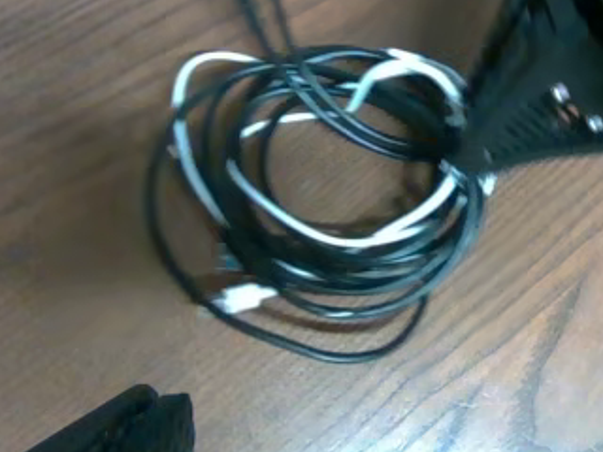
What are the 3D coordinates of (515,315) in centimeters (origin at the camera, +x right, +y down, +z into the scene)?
(10.6, 4.5, 29.2)

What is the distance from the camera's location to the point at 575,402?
0.927ft

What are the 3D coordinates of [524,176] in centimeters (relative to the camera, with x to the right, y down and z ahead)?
(11.8, -2.6, 30.9)

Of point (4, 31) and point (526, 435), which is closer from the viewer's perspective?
point (526, 435)

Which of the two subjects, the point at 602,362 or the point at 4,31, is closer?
the point at 602,362

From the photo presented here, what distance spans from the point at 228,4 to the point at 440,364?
0.213 metres

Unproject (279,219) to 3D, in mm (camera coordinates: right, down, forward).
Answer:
(-9, -3, 289)

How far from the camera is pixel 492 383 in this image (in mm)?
285

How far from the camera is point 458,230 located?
288mm

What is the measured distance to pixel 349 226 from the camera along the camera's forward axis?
30.1 cm

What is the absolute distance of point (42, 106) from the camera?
31.4cm

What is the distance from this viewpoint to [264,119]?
1.028 ft

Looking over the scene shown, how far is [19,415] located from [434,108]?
0.762ft

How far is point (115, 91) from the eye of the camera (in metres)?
0.316

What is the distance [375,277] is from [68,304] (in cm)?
13.6

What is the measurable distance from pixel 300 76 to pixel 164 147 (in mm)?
74

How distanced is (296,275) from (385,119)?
0.309 feet

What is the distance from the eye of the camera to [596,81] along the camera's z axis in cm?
19.3

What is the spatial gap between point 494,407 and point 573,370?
4.5 cm

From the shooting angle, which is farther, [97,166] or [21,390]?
[97,166]

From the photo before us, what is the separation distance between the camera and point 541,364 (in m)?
0.287
